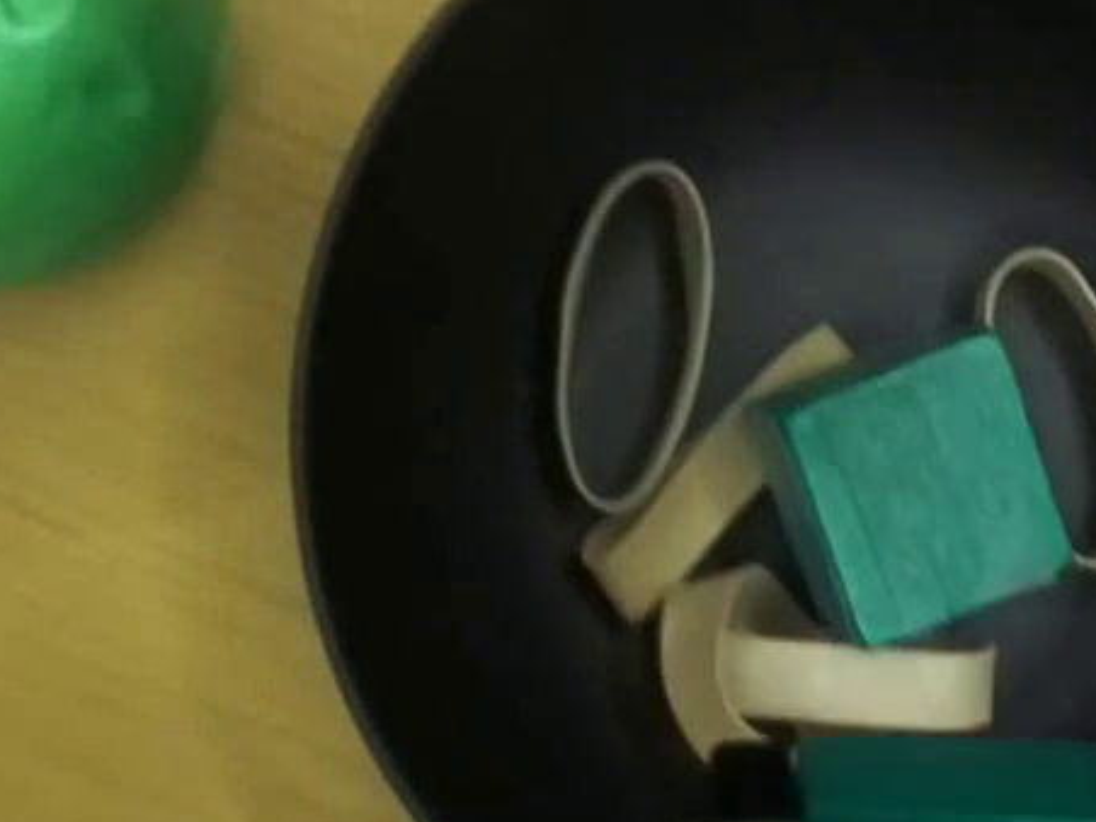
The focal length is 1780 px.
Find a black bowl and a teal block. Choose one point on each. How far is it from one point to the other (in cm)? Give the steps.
Black bowl: at (920, 3), depth ≈ 27.5 cm
Teal block: at (920, 512), depth ≈ 27.3 cm
Gap across the image ≈ 7.9 cm
Depth gap = 27.5 - 27.3 = 0.2 cm
Total distance = √(gap across the image² + depth gap²) = √(7.9² + 0.2²) = 7.9 cm
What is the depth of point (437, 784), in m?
0.239
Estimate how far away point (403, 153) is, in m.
0.238
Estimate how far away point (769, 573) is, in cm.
29.2
